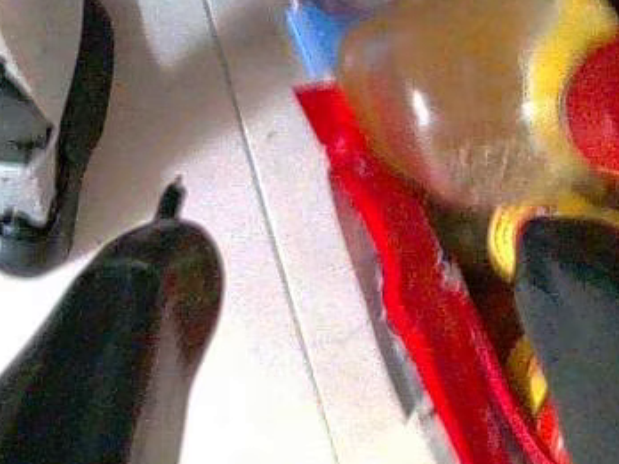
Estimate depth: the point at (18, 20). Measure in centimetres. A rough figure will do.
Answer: 22 cm
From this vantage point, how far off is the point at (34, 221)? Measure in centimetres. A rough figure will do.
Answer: 53 cm
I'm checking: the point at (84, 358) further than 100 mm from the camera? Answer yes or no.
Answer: no
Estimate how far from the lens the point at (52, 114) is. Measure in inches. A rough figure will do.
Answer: 11 in
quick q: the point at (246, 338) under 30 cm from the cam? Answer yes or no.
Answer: no
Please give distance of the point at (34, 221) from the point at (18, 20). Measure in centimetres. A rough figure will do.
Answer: 33 cm
